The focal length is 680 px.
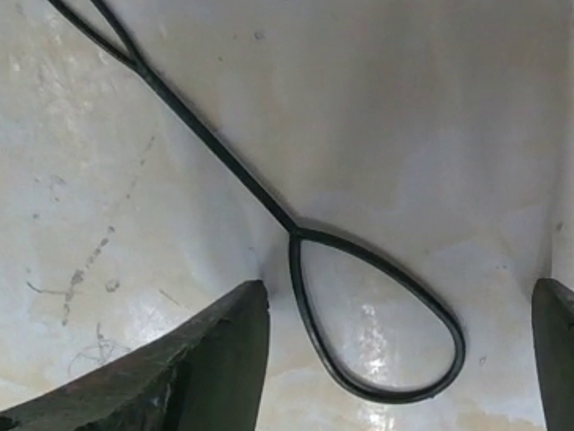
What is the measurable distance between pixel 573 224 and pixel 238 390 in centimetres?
7.3

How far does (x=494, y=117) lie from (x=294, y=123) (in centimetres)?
3.8

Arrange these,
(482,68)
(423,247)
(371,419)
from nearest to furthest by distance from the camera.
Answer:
(482,68)
(423,247)
(371,419)

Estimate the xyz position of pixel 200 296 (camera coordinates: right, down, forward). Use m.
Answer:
(-0.019, 0.018, 0.160)

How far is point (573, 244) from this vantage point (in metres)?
0.135

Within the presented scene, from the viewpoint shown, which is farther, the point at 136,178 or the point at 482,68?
the point at 136,178

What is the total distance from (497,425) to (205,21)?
0.118 metres

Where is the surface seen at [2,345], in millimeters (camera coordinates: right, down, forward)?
(-66, 31, 179)

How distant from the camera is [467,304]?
14.8cm

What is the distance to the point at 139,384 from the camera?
93mm

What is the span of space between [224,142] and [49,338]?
71mm

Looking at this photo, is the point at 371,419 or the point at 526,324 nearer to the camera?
the point at 526,324

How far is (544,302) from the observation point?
131 mm

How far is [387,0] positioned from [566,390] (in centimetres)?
7.5

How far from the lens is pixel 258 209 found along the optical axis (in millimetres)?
145

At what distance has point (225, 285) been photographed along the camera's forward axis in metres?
0.157

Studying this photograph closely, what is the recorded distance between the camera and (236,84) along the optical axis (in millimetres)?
131

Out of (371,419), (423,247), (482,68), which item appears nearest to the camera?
(482,68)

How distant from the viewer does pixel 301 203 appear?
5.61 inches

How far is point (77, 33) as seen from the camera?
132 millimetres

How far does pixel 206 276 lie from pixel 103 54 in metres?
0.052

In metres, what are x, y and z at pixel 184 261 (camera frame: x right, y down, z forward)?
(-0.021, 0.010, 0.156)

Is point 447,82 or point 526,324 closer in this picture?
point 447,82
